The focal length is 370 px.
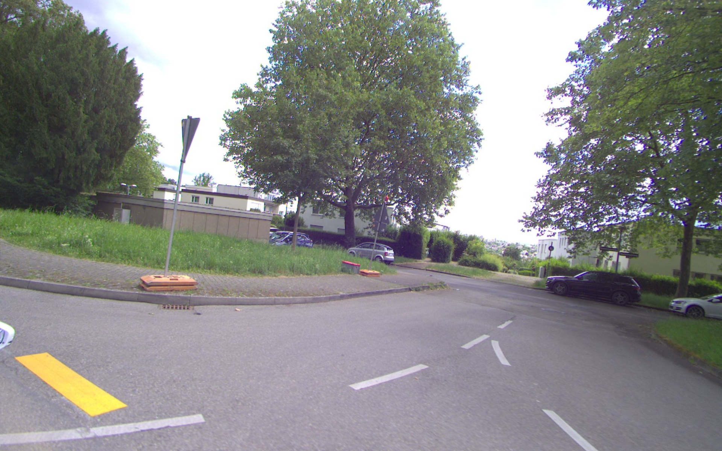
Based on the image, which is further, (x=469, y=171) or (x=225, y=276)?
(x=469, y=171)

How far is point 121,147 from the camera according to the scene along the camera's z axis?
16521 mm

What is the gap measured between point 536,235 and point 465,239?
14.0 meters

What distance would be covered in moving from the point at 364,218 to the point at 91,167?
25.6 m

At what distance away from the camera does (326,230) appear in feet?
161

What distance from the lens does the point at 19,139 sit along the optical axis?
15.0 metres

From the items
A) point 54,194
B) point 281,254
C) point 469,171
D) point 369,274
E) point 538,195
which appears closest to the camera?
point 281,254

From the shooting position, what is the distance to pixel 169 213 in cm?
1559

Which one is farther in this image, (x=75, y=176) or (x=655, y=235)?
(x=655, y=235)

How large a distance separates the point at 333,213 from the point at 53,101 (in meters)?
29.4

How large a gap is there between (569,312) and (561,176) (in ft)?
44.5

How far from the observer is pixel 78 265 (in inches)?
288

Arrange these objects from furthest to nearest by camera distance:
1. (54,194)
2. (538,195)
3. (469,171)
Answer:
(469,171), (538,195), (54,194)

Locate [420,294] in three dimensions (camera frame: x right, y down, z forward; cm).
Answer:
(190, 188, 1224)

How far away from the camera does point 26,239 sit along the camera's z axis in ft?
29.2

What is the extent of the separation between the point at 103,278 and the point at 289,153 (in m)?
8.54

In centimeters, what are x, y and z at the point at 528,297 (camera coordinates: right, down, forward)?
(780, 280, 1750)

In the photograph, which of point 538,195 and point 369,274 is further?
point 538,195

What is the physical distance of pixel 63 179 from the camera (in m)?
15.5

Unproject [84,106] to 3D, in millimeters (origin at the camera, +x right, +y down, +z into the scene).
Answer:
(-11296, -5039, 15053)

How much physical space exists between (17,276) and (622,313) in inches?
778

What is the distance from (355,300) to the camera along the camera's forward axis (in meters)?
9.19

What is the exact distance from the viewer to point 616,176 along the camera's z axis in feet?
60.9
